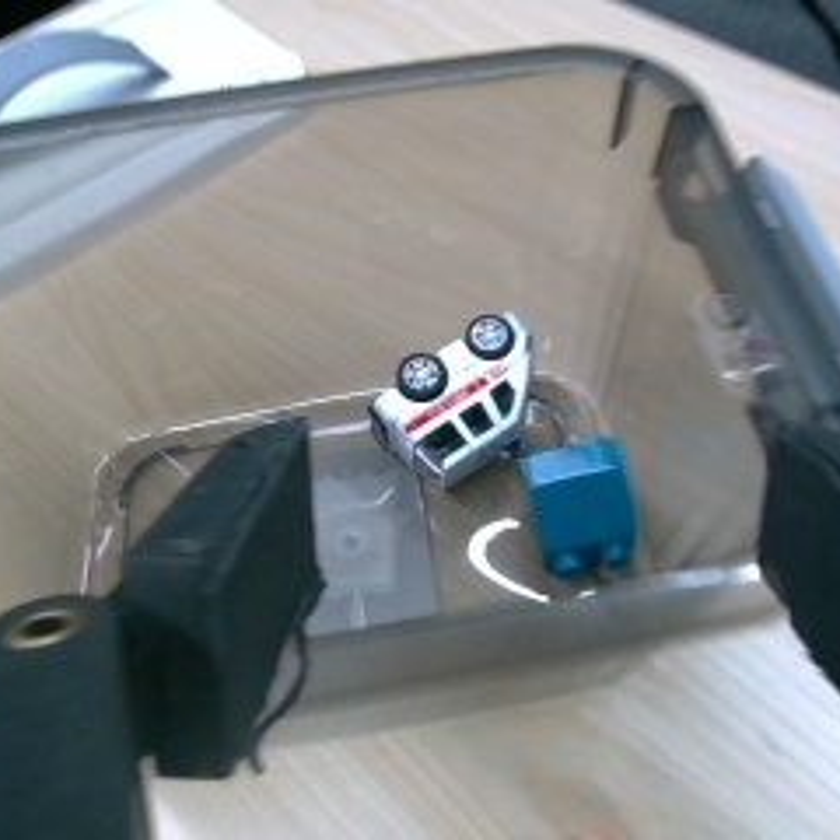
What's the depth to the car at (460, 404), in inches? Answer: 10.0 inches.
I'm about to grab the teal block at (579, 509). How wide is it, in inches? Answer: 1.3 inches.
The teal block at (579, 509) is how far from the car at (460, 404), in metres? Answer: 0.052 metres.
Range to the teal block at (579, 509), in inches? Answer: 9.7 inches.
